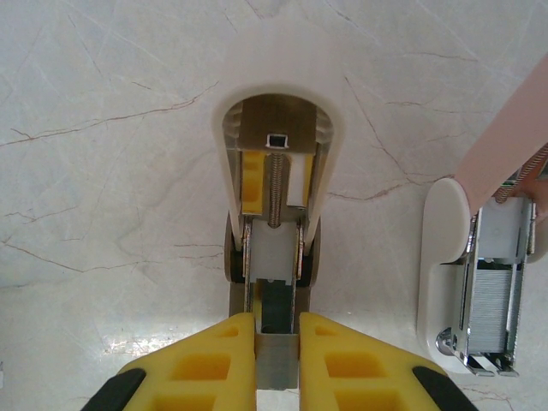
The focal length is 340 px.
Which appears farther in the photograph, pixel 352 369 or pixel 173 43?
pixel 173 43

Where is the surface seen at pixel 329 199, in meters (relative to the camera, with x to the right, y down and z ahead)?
(0.021, -0.002, 0.118)

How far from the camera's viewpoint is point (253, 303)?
96 mm

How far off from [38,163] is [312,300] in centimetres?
11.0

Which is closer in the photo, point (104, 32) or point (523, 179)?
point (523, 179)

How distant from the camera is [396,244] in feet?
0.390

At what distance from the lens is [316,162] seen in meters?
0.069

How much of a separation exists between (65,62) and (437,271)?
0.145 metres

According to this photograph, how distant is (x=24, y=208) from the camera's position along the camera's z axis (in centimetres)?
12.1

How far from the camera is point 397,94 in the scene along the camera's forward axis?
4.50 inches

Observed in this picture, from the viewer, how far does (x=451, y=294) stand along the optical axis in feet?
0.354

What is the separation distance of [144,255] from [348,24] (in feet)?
0.353

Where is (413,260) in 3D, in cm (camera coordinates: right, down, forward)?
(5.1, 1.9, 11.9)

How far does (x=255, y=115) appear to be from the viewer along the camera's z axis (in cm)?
5.8

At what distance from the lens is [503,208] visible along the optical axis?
96 mm

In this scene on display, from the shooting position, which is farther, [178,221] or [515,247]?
[178,221]

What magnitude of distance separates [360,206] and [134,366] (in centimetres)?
8.5
